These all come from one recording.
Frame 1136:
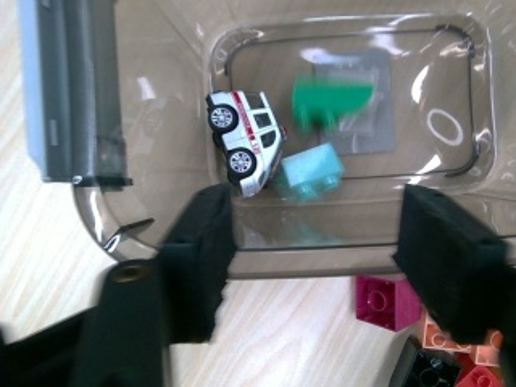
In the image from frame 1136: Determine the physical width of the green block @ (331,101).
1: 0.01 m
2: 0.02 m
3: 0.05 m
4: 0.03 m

3

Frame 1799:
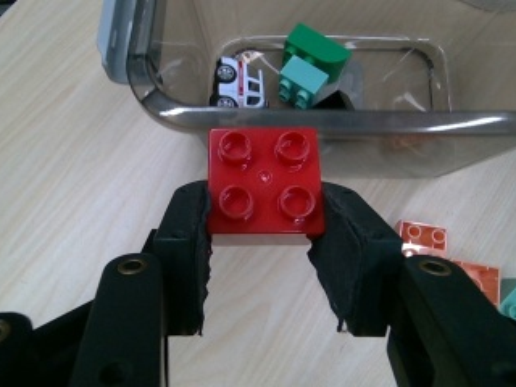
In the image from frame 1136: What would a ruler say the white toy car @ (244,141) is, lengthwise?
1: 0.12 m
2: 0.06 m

2

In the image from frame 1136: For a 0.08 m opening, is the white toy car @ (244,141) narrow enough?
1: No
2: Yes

2

